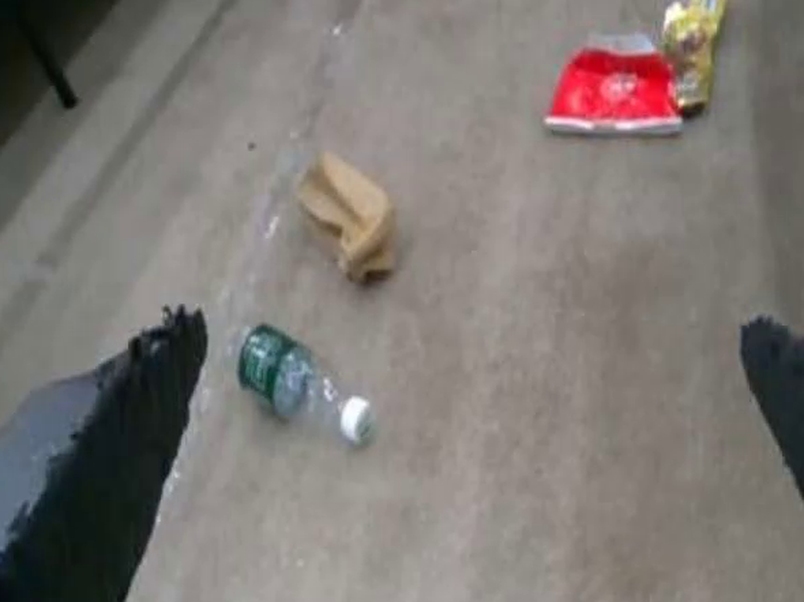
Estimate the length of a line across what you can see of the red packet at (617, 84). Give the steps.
True size ≈ 14.0 cm
Edges: (559, 84), (672, 84)
Size in the image = 672 - 559 = 113 px
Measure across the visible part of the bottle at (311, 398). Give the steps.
True size ≈ 15.2 cm
Edges: (244, 340), (362, 443)
Size in the image = √((362 - 244)² + (443 - 340)²) = 157 px
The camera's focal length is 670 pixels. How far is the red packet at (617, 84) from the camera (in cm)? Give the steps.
Distance from the camera = focal length × true size / size in the image = 670 × 14.0 / 113 = 83.0 cm
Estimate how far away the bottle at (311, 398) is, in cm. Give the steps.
Distance from the camera = focal length × true size / size in the image = 670 × 15.2 / 157 = 64.9 cm
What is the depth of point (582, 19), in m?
1.009
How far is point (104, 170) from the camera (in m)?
1.087
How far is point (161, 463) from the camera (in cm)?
10.7
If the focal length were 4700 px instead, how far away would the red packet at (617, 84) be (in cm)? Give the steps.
Distance from the camera = focal length × true size / size in the image = 4700 × 14.0 / 113 = 582.3 cm
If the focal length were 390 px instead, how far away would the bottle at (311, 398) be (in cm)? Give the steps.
Distance from the camera = focal length × true size / size in the image = 390 × 15.2 / 157 = 37.8 cm
